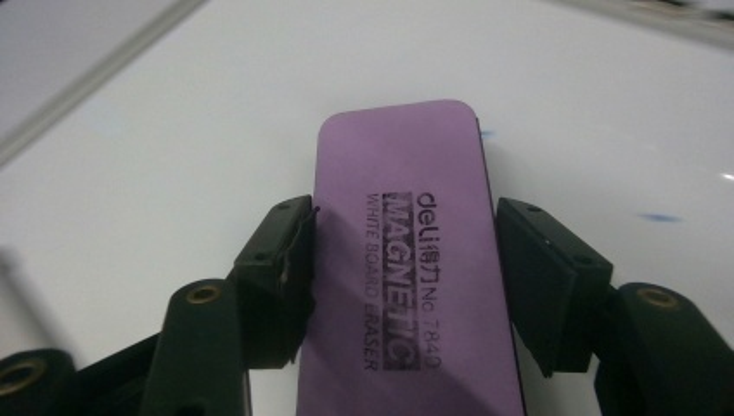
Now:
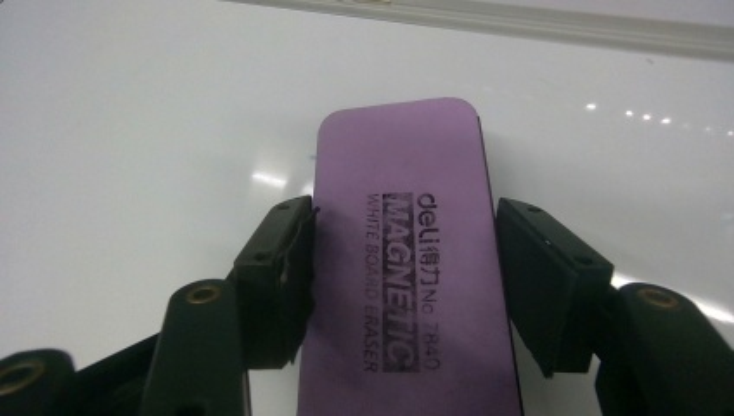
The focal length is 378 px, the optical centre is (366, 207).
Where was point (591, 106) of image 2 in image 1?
out of view
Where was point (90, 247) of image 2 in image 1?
hidden
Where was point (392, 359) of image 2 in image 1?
moved
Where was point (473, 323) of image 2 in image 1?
moved
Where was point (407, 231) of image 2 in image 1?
moved
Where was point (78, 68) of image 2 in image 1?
[335, 38]
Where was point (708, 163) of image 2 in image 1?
out of view
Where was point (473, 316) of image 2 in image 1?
moved
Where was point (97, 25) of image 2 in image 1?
out of view
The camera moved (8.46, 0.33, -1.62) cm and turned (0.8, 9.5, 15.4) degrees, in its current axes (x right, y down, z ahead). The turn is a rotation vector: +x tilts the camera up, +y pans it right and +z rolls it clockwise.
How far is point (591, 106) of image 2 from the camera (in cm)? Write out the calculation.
Match in image 1: out of view, so can't triangulate
Estimated depth ≈ 14.4 cm
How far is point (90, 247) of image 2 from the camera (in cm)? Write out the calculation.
Match in image 1: hidden, so can't triangulate
Estimated depth ≈ 14.9 cm
